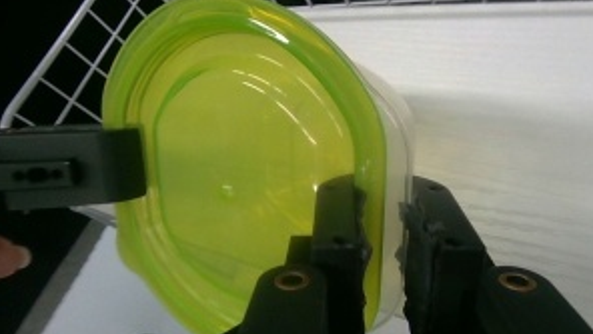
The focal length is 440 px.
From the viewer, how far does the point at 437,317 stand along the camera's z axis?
0.073 m

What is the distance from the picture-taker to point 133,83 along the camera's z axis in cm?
15.0

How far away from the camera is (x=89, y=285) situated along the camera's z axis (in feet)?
1.732

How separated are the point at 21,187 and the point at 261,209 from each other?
7.2cm

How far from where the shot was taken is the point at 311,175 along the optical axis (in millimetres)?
124

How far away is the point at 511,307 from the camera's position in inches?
2.40

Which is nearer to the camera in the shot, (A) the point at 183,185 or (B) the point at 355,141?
(B) the point at 355,141

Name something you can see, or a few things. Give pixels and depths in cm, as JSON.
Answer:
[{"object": "container", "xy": [235, 165], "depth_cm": 13.9}]

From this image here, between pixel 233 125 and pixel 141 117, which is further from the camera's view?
pixel 141 117

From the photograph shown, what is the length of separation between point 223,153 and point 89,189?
47 millimetres

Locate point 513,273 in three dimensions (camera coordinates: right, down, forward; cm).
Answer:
(3.7, 1.8, 7.0)

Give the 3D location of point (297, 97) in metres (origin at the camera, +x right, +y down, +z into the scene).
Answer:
(0.001, -0.018, 0.116)

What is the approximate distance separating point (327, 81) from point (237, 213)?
2.36 inches

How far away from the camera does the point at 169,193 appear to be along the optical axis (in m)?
0.160

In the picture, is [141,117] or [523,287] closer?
[523,287]

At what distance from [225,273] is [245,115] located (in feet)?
0.196

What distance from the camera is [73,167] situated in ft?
0.469

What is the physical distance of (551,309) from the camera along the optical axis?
0.060 meters
